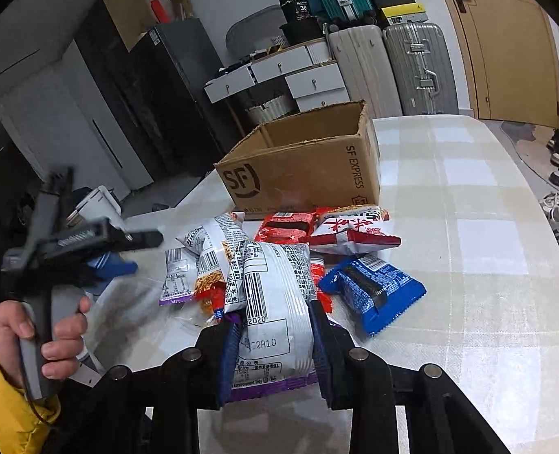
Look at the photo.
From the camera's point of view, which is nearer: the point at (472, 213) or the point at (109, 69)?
The point at (472, 213)
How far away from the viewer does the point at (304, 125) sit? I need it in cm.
43.0 cm
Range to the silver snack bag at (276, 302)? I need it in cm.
10.8 cm
